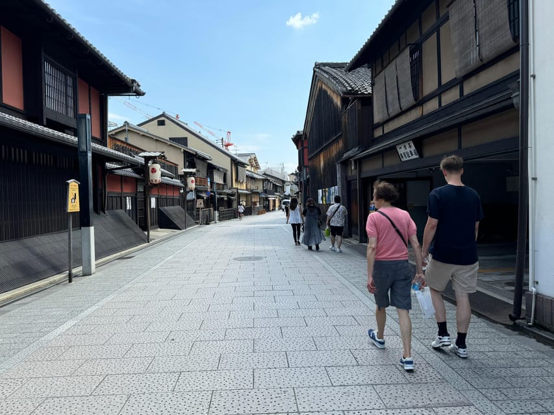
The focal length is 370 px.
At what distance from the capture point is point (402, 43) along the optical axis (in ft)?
33.5

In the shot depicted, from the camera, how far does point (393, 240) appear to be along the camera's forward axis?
379 centimetres

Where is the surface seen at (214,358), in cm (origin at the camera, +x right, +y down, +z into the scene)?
(-69, 165, 401)

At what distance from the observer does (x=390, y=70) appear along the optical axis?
1052cm

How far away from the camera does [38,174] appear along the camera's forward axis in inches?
376

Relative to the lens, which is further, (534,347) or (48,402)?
(534,347)

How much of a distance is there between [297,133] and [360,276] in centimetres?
2541

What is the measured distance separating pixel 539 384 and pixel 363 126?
34.1ft

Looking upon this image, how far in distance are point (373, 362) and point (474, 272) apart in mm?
1444

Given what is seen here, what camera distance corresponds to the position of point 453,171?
3.99 m

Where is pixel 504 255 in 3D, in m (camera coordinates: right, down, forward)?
(6.40, 1.36, 10.34)

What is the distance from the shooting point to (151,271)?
9.46 m

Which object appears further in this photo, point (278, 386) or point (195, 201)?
point (195, 201)

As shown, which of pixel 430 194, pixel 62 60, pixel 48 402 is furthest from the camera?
pixel 62 60

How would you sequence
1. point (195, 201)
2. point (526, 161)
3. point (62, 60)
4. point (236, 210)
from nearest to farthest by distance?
point (526, 161), point (62, 60), point (195, 201), point (236, 210)

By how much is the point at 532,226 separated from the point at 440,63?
4997 mm

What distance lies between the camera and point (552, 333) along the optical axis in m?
4.38

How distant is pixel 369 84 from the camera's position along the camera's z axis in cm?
1484

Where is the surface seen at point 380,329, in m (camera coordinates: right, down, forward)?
(1.18, 1.40, 4.20)

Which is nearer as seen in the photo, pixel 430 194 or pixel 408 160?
pixel 430 194

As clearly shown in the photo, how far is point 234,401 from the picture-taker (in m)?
3.14

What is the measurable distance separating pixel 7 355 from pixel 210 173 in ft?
128

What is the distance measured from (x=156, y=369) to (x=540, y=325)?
4.56 m
